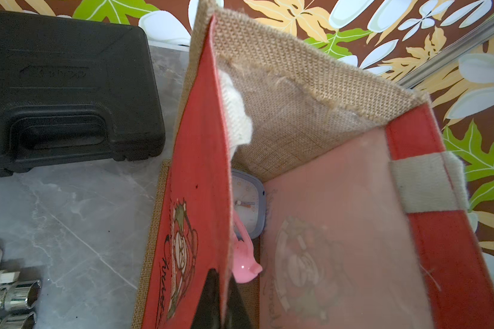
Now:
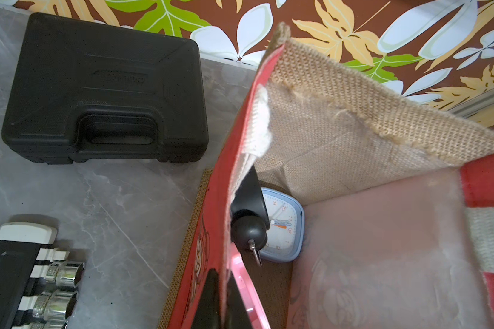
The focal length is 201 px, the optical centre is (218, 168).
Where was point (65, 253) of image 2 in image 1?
[14, 274]
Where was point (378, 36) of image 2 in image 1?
[329, 12]
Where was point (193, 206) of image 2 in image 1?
[159, 203]
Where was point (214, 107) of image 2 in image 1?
[172, 97]
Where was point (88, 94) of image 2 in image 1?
[17, 94]
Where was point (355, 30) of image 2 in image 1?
[306, 7]
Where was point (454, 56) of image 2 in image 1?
[398, 27]
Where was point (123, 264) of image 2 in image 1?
[85, 274]
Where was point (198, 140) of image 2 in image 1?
[153, 133]
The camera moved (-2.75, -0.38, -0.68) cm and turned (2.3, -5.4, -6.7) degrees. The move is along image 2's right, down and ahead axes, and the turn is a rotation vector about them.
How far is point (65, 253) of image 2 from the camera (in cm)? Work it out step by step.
Match in image 1: (14, 274)
Lens distortion: small, but non-square pixels can throw off triangulation
Depth ≈ 23.2 cm
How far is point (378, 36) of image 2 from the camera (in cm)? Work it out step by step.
Match in image 1: (329, 12)
Lens distortion: small, but non-square pixels can throw off triangulation
Depth ≈ 41.7 cm
